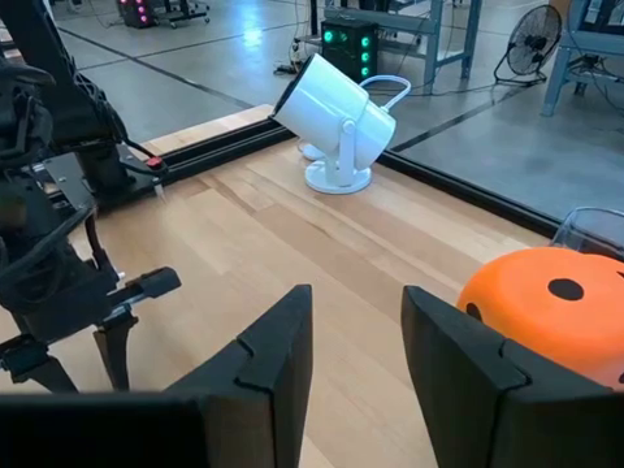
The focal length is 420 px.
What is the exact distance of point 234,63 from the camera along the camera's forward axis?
4.203m

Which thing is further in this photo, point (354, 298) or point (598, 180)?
point (598, 180)

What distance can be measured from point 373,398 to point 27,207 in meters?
0.295

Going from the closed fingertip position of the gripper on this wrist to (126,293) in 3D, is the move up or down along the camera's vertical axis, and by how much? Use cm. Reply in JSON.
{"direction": "down", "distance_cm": 3.1}

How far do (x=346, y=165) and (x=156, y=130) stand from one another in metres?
2.633

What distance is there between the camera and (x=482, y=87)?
3534mm

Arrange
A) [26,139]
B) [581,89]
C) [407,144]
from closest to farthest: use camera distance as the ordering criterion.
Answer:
[26,139], [407,144], [581,89]

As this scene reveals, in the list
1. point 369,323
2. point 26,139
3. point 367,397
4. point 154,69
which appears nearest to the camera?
point 26,139

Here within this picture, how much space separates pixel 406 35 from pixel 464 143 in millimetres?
1482

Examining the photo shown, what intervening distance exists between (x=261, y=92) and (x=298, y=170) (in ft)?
9.717

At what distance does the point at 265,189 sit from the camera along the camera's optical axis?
653mm

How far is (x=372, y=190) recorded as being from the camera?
63.2 centimetres

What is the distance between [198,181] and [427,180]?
36.0 cm

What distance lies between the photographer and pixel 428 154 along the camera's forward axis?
2.602 metres

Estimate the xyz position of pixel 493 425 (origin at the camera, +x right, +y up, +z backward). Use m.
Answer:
(0.027, -0.029, -0.063)

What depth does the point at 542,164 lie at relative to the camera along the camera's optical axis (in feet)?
8.003

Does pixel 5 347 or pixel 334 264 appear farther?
pixel 334 264

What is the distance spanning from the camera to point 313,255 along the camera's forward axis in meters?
0.518

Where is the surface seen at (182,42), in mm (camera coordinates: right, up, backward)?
(-1517, 2255, -4968)

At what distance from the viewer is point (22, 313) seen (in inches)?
11.54

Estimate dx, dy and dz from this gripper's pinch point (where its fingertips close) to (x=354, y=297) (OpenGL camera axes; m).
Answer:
(0.032, -0.050, -0.347)

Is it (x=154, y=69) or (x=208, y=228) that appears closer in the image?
(x=208, y=228)

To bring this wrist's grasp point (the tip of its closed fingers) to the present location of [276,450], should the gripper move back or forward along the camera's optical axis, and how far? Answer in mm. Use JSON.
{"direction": "back", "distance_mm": 49}

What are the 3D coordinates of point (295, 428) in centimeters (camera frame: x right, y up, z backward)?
(-0.3, -3.6, -7.7)

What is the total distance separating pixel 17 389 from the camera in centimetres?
39.0

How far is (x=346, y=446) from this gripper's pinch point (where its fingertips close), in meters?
0.264

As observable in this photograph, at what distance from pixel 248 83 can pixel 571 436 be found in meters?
3.873
